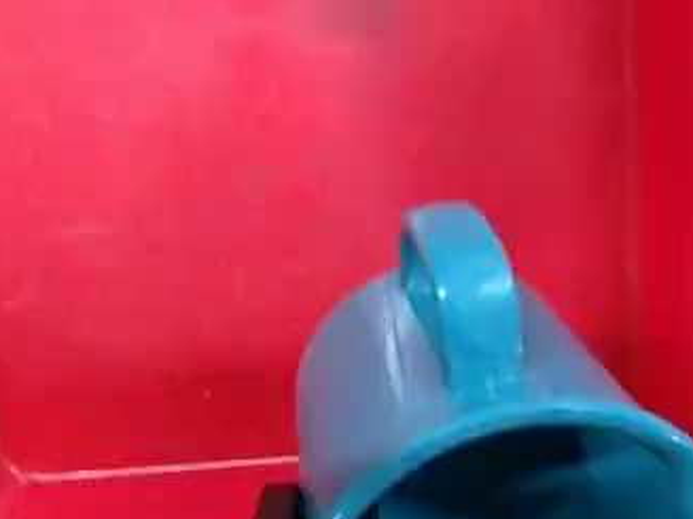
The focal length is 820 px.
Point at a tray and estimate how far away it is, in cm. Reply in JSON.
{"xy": [134, 11], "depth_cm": 23.9}
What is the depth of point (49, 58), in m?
0.243
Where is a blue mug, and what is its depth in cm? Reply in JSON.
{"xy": [454, 412], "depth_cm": 12.1}
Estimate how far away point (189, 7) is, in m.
0.238
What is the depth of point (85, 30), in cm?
24.0
